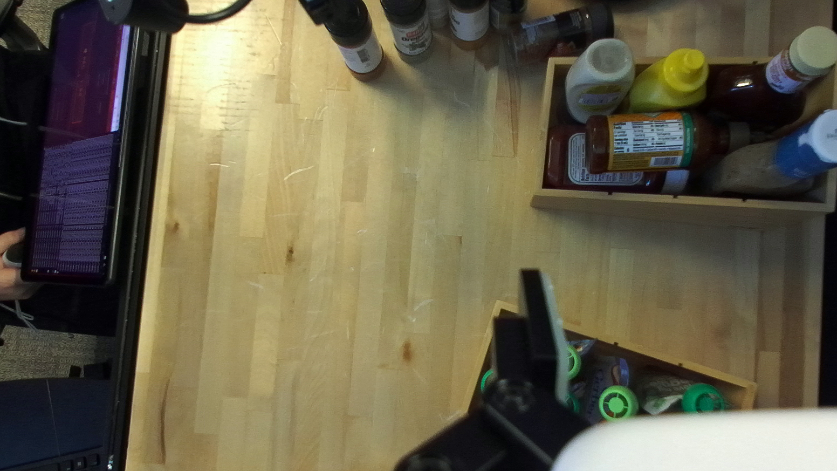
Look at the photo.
Planning a pinch grasp on the yellow bottle: how wide is it? [centimeters] Just the number.
Answer:
4.5
What's the real length of the yellow bottle, longest dimension? [centimeters] Just the number.
Answer:
6.7
In this picture, how far from the camera is the yellow bottle? [centimeters] Just the number.
Answer:
51.2
Find the distance between the white cap at (815, 49) and the yellow bottle at (667, 88). [centimeters] Just the number.
Answer:
11.7
What's the distance from my viewpoint to the white cap at (815, 49)? [centimeters] Just the number.
Answer:
43.3
